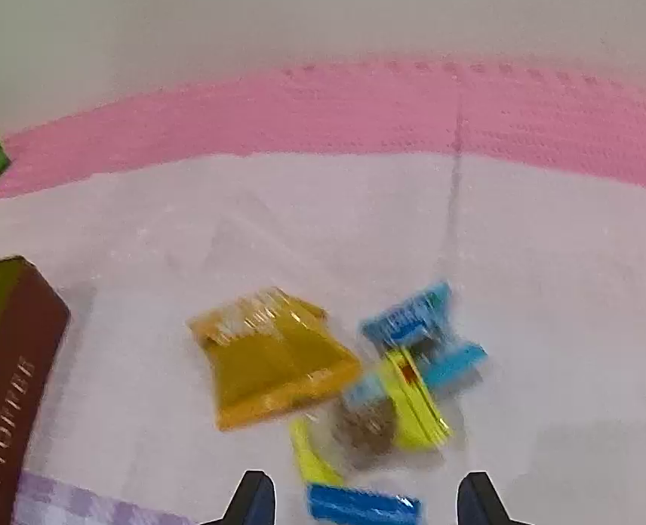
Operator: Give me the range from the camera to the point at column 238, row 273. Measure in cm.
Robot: 25.1 cm
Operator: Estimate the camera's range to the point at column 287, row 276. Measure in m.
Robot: 0.243 m
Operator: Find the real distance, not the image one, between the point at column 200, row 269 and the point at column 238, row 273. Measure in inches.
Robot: 1.0 in
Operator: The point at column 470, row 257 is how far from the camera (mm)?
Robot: 231 mm
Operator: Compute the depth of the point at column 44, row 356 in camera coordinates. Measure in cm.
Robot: 22.6 cm
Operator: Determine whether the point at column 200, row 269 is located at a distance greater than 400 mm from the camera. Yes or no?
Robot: no
